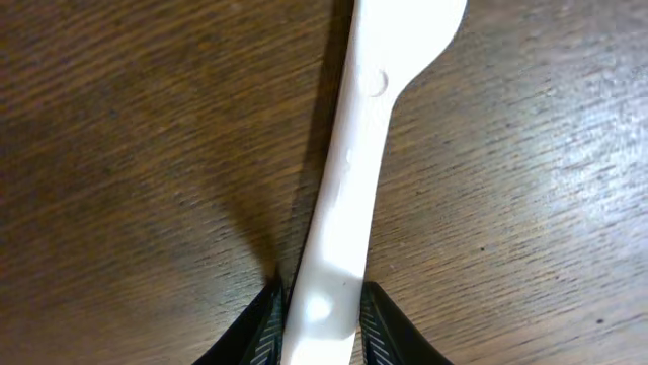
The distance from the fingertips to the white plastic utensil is 73 mm.
